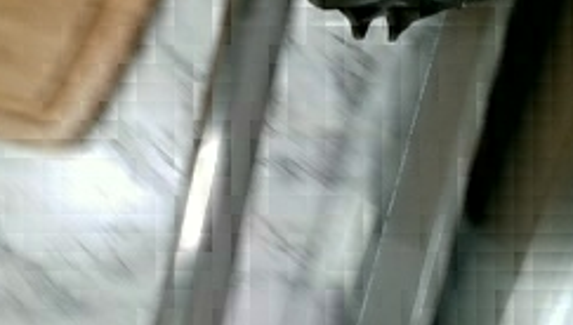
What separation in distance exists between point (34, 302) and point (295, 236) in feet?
0.462

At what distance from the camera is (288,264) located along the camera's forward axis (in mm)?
379

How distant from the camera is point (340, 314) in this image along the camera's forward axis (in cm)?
38.1

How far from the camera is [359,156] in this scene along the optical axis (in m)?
0.380

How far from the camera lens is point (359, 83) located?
0.380 meters

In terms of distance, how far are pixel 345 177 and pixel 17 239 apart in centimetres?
17.4

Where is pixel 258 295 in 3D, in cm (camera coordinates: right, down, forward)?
(-1.5, 6.9, 37.9)

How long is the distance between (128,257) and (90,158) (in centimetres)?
5.5

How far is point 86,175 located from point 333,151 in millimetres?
130

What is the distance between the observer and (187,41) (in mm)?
378

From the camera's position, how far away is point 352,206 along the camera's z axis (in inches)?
14.96

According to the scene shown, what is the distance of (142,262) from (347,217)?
109 millimetres

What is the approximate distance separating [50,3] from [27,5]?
0.039ft

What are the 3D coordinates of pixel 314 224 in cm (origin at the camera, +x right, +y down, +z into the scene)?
(1.5, 3.2, 38.0)

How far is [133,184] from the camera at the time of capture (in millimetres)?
377

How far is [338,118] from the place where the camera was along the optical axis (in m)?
0.380

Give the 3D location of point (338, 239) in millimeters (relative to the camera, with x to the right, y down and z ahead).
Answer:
(27, 40, 380)

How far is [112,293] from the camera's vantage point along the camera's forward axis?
14.84 inches
